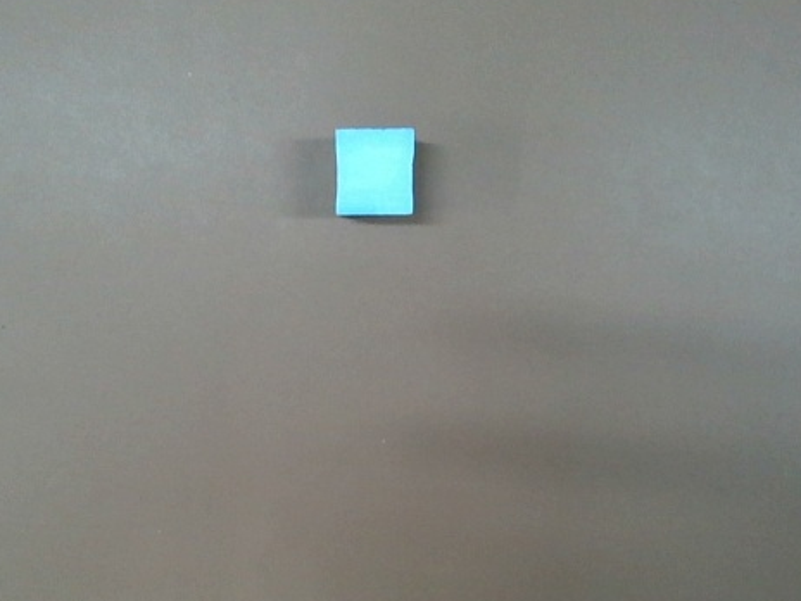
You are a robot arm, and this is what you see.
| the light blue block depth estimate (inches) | 19.4 |
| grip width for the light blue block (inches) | 2.2 |
